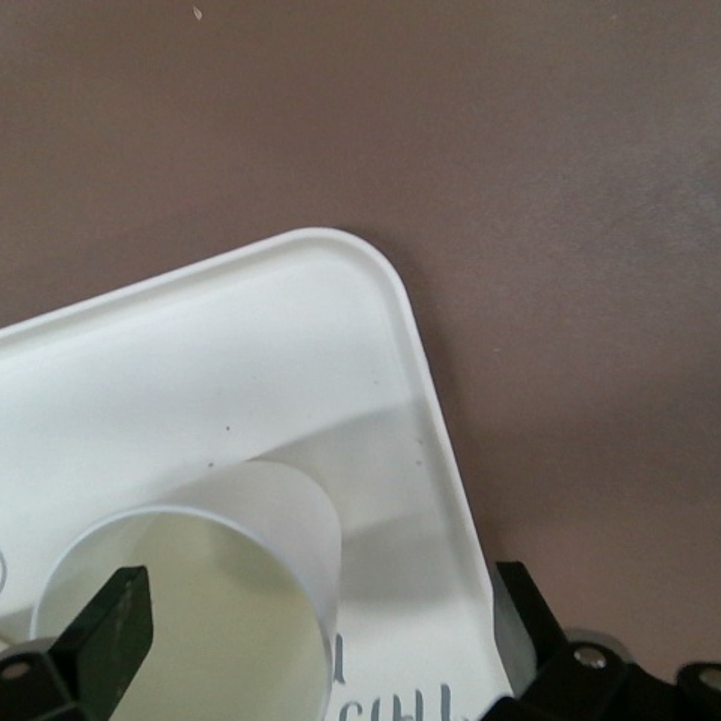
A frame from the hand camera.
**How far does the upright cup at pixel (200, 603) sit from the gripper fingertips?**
about 0.066 metres

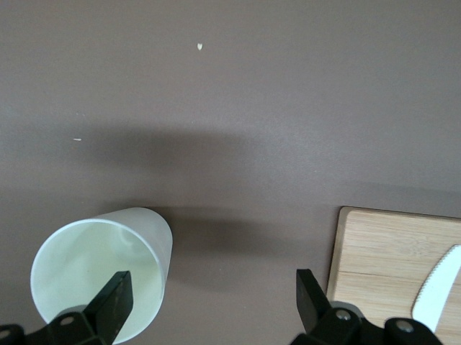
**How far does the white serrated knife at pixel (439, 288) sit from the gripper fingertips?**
about 0.198 metres

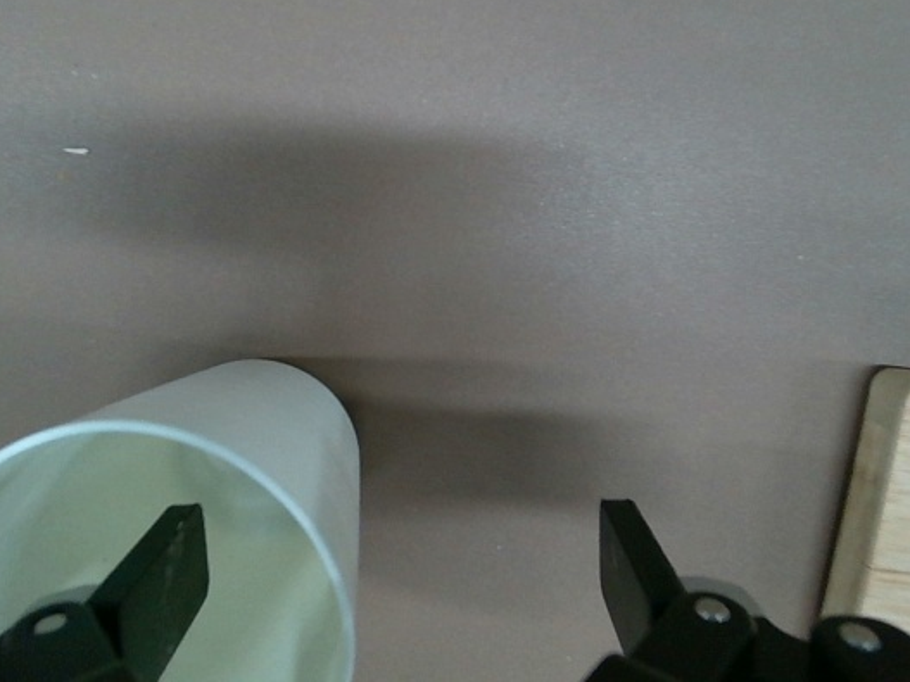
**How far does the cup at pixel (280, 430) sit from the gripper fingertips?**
about 0.049 metres

